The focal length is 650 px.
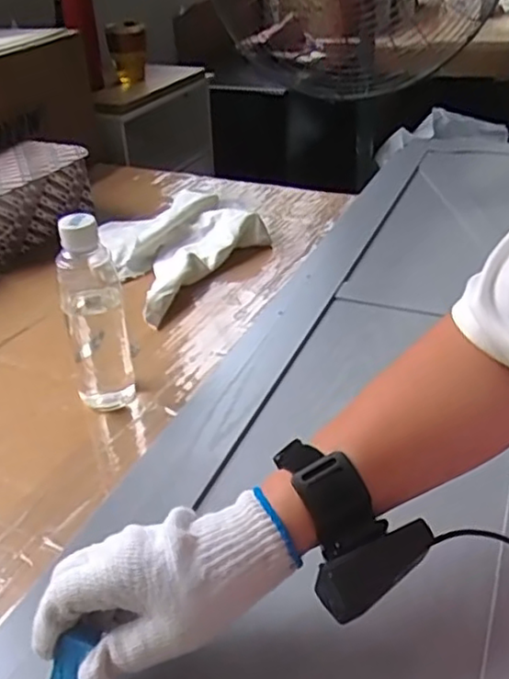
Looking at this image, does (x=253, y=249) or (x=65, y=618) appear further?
(x=253, y=249)

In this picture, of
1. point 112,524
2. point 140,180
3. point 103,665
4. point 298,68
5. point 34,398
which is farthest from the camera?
point 298,68

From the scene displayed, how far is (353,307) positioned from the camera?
75.3cm

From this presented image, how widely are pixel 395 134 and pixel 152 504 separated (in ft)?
6.601

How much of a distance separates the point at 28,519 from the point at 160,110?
3.972 feet

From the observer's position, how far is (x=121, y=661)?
0.331 m

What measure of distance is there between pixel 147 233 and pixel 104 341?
25.1 centimetres

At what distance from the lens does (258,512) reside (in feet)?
1.171

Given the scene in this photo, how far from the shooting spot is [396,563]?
1.198 ft

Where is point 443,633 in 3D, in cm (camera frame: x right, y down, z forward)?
(12.1, 18.8, 41.4)

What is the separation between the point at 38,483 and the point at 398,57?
7.380 feet

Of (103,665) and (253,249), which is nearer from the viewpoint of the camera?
(103,665)

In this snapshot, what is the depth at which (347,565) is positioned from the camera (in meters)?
0.355

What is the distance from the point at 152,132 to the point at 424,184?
2.383ft

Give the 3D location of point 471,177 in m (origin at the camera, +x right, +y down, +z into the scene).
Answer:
(0.351, -0.261, 1.090)

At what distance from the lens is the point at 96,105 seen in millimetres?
1350

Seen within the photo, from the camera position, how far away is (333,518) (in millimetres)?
356

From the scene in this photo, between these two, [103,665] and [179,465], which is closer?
[103,665]

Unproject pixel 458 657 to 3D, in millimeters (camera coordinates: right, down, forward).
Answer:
(125, 195, 398)

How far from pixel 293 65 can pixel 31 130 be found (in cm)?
93.6

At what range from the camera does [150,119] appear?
4.925 ft

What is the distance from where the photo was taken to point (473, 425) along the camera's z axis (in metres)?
0.369

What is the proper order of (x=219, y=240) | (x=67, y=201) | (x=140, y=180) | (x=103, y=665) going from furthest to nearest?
(x=140, y=180), (x=67, y=201), (x=219, y=240), (x=103, y=665)
